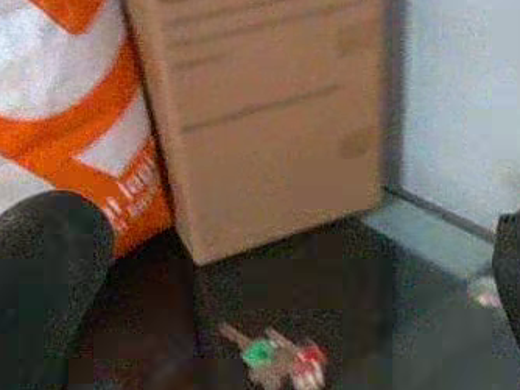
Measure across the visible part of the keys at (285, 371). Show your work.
Actual size ~ 4.8 cm
Edge pixels: (260, 386), (321, 351)
Size in the image = sqrt((321 - 260)**2 + (386 - 351)**2) = 70 px
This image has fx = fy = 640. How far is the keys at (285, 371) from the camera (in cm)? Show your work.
Depth = focal length * actual size / size in the image = 640 * 4.8 / 70 = 43.9 cm
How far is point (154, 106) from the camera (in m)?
0.470
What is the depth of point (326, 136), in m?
0.499
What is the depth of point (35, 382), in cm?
7.4
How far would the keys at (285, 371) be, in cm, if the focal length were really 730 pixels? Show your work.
Depth = focal length * actual size / size in the image = 730 * 4.8 / 70 = 50.1 cm
